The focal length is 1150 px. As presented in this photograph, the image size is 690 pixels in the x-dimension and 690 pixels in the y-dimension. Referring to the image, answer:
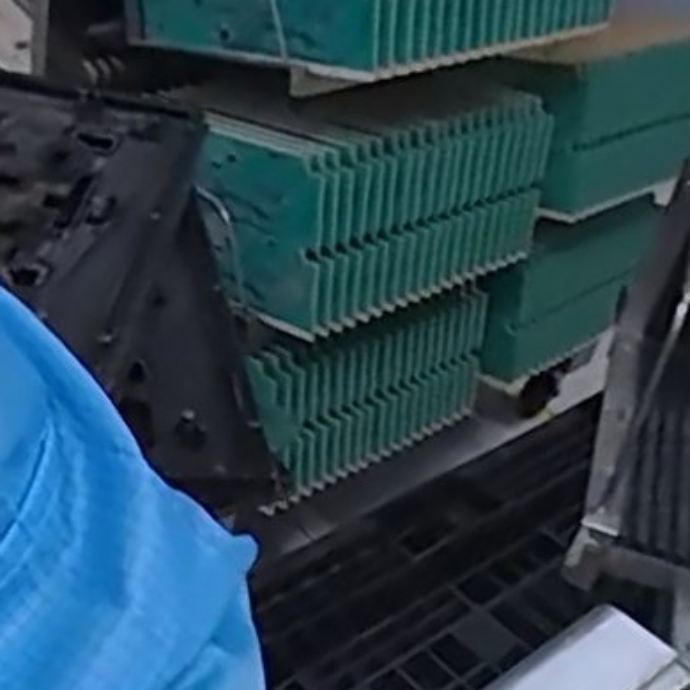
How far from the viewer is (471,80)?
115.9 centimetres

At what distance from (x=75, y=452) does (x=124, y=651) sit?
0.215 ft

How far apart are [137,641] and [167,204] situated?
1.404 feet

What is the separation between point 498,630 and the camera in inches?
50.12

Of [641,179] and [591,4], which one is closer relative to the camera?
[591,4]

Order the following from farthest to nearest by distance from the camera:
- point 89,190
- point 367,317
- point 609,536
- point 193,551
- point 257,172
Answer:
point 367,317 > point 257,172 > point 89,190 > point 609,536 > point 193,551

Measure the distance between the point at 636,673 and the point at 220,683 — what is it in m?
0.212

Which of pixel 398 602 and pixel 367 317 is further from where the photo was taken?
pixel 398 602

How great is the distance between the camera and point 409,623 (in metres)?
1.295

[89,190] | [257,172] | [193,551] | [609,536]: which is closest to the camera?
[193,551]

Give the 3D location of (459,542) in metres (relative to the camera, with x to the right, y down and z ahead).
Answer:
(0.134, 0.235, 1.380)

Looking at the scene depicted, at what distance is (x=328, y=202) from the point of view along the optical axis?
40.37 inches

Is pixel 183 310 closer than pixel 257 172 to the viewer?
Yes

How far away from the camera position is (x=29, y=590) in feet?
1.032

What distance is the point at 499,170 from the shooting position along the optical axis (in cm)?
114.6

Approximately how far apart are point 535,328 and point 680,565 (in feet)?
2.645

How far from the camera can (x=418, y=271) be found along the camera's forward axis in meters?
1.138

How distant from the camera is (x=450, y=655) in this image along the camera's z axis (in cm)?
123.4

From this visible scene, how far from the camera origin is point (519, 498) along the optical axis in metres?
1.502

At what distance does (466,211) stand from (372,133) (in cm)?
12.6

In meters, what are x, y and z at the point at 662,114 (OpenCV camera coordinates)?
(0.302, -0.220, 1.197)

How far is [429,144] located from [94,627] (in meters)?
0.836

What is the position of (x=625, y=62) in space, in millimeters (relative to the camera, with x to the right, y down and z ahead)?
(269, -273, 1210)
